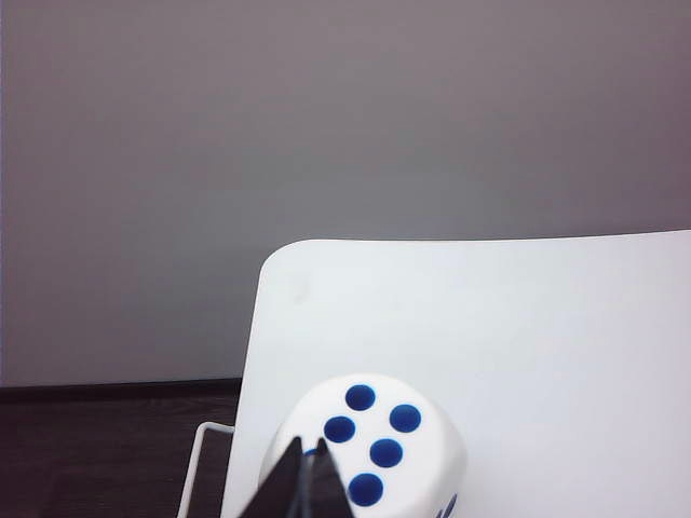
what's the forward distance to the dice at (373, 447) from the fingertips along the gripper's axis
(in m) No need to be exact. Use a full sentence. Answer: Projected onto the approach axis, the distance from the fingertips to the dice at (373, 447) comes to 0.09 meters.
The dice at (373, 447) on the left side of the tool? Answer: no
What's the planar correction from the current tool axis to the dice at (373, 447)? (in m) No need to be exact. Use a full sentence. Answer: The sideways and vertical offset from the gripper's axis to the dice at (373, 447) is 0.02 meters right and 0.10 meters down.
